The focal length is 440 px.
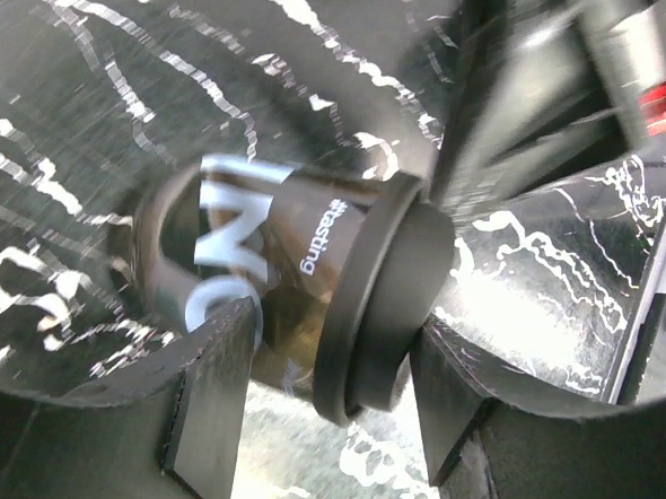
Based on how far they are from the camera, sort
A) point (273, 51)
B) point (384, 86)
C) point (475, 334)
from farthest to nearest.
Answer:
point (475, 334)
point (384, 86)
point (273, 51)

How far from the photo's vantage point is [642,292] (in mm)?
381

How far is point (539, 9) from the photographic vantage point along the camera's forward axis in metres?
0.13

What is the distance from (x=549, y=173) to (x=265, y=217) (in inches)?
4.47

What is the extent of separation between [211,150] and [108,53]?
57mm

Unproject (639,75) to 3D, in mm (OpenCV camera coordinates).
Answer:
(96, -55, 136)

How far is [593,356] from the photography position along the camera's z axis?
342mm

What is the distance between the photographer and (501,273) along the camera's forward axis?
29.6cm

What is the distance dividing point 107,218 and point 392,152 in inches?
6.06

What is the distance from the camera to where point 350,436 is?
23.7cm

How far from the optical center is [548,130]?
0.513 ft

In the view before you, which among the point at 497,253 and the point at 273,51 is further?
the point at 497,253

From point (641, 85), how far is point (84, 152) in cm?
20.7

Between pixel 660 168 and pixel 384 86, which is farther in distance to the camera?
pixel 660 168

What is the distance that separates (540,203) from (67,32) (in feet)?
0.98

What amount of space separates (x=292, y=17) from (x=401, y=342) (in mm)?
187

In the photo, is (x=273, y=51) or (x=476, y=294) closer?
(x=273, y=51)

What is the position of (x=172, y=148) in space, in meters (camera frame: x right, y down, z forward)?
(-0.073, -0.046, 0.200)

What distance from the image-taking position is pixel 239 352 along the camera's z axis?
0.398 feet

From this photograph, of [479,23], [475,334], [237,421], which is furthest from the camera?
[475,334]

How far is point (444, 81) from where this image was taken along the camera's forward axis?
27.8cm

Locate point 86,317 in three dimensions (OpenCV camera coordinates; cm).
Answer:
(-10.2, 2.8, 18.2)

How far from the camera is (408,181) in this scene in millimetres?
137
